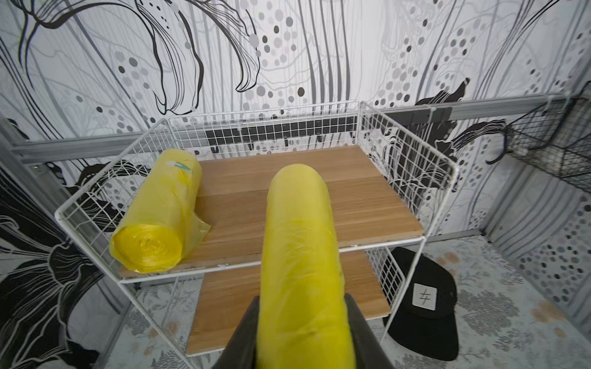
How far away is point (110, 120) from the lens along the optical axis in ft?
1.312

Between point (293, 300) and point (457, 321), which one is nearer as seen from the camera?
point (293, 300)

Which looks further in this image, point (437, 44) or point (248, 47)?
point (437, 44)

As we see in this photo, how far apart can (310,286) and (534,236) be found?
2.833ft

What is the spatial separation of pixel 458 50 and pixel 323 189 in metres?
0.492

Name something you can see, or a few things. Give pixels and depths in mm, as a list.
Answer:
- shelf (352, 198): 249 mm
- black cap (422, 306): 497 mm

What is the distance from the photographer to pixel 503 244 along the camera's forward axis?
0.687 m

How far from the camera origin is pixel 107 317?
0.549 m

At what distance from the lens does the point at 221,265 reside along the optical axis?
191 mm

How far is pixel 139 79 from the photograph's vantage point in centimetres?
37.2

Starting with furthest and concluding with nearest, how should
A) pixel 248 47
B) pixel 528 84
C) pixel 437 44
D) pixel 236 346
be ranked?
pixel 528 84, pixel 437 44, pixel 248 47, pixel 236 346

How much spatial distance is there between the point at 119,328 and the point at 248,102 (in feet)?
2.071

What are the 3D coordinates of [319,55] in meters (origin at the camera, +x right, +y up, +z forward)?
(0.037, 0.231, 0.392)

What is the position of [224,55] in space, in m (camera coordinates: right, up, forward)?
(-0.133, 0.218, 0.370)

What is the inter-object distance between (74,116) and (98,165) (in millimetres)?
100

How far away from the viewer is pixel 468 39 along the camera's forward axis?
0.407m

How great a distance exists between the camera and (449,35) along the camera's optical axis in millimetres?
399

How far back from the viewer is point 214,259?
0.631ft
